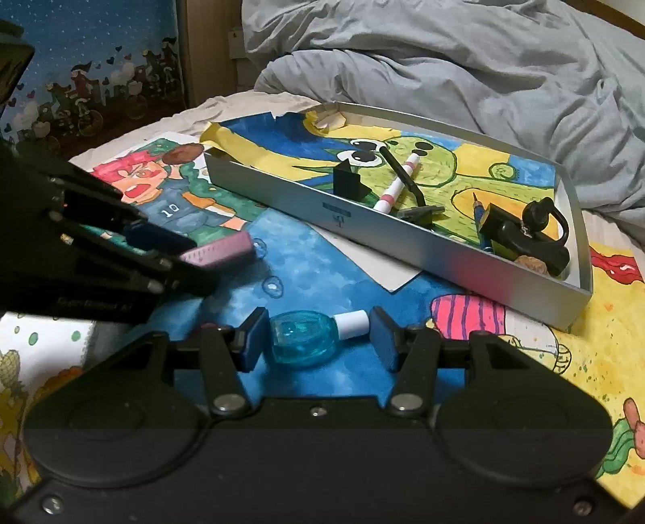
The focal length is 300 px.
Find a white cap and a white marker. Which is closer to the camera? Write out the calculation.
White cap: pixel (352, 324), depth ≈ 13.8 cm
White marker: pixel (390, 195), depth ≈ 24.7 cm
Compare the depths: 13.8 < 24.7
Answer: white cap
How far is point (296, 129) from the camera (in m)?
0.361
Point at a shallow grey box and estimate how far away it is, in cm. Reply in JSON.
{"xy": [552, 301], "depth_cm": 14.3}
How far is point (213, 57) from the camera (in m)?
0.824
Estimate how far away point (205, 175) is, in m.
0.308
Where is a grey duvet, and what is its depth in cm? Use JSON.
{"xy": [543, 77], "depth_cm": 26.4}
